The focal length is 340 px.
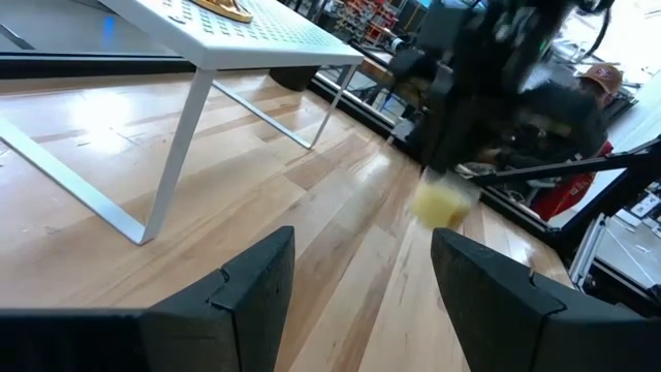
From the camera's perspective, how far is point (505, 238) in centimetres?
69.3

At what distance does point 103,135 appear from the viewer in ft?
1.084

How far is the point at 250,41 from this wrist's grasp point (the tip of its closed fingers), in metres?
0.184

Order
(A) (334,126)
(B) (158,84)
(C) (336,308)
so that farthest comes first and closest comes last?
1. (A) (334,126)
2. (B) (158,84)
3. (C) (336,308)

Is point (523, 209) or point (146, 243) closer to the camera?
point (146, 243)

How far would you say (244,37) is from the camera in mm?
233

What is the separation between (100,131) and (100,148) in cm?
2.9

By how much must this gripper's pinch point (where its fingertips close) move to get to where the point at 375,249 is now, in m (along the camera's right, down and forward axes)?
(0.040, 0.052, 0.283)

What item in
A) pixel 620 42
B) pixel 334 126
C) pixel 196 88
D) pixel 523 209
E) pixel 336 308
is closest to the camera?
pixel 196 88

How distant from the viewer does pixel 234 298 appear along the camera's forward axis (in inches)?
2.50

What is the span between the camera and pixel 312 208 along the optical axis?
0.398 meters

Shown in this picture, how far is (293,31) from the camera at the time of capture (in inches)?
14.07

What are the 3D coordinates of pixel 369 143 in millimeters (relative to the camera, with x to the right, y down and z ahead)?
(75, -94, 693)

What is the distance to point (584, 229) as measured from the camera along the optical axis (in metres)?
0.760

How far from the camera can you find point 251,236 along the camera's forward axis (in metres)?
0.316

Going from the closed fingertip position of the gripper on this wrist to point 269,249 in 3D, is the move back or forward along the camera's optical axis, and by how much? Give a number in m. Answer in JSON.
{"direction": "back", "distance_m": 0.022}

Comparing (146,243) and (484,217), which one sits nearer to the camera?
(146,243)

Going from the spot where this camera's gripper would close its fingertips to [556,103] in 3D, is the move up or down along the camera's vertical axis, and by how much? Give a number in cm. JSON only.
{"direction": "up", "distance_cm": 7.6}

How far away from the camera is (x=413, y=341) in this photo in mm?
305

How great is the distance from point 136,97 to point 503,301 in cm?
46.5

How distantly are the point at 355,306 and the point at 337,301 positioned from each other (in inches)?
0.74

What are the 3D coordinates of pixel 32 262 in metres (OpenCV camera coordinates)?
(-0.188, 0.047, 0.208)

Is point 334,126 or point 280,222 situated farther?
point 334,126

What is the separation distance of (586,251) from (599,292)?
157 mm

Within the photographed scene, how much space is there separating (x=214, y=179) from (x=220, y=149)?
0.211ft

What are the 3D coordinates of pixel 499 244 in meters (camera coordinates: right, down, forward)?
(0.325, 0.109, 0.650)

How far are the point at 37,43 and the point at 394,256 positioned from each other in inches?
19.06
